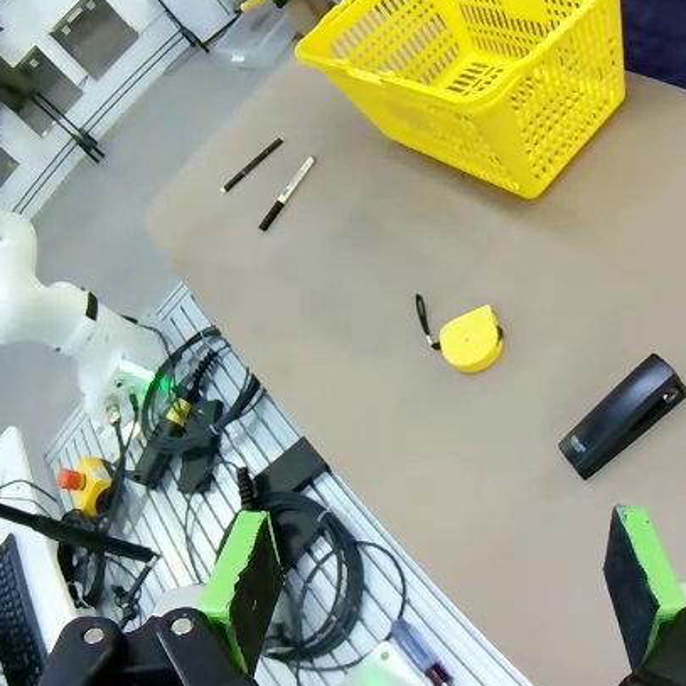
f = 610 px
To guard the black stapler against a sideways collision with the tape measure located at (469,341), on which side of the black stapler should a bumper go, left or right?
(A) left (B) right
(A) left
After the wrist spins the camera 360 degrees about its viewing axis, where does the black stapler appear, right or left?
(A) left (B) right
(B) right
